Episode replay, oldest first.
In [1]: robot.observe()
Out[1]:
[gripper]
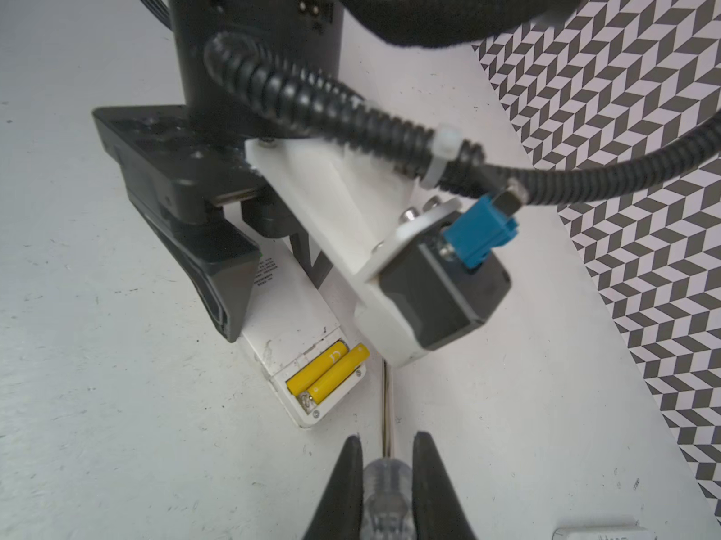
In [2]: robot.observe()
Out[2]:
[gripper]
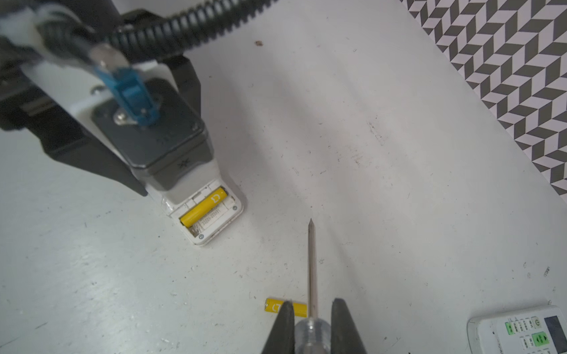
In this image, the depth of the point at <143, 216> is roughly 21.3 cm.
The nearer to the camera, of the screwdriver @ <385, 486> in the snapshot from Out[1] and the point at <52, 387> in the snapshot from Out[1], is the screwdriver @ <385, 486> in the snapshot from Out[1].
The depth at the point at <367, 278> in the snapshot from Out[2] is 22.4 cm.
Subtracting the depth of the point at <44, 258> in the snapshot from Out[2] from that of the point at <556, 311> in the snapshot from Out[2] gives 4.4 cm.
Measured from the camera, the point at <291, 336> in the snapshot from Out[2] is 7.0 cm away.
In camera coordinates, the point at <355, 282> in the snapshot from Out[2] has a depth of 22.0 cm.
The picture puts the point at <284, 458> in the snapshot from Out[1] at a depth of 18.8 cm.
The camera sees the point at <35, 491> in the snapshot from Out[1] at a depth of 14.1 cm.
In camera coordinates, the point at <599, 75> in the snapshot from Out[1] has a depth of 47.4 cm.
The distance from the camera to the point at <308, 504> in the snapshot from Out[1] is 18.2 cm.
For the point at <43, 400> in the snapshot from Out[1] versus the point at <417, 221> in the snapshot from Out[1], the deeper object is the point at <43, 400> in the snapshot from Out[1].
